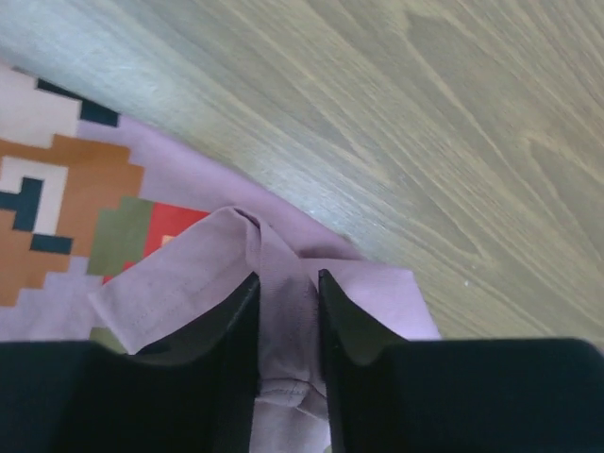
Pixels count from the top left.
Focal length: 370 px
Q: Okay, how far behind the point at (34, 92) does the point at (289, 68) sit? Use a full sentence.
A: The range offset of the point at (289, 68) beyond the point at (34, 92) is 0.038 meters.
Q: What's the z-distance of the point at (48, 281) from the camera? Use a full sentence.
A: Measured from the camera, the point at (48, 281) is 0.145 meters away.
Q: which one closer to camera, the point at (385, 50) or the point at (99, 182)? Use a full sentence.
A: Of the two, the point at (385, 50) and the point at (99, 182), the one nearest the camera is the point at (99, 182).
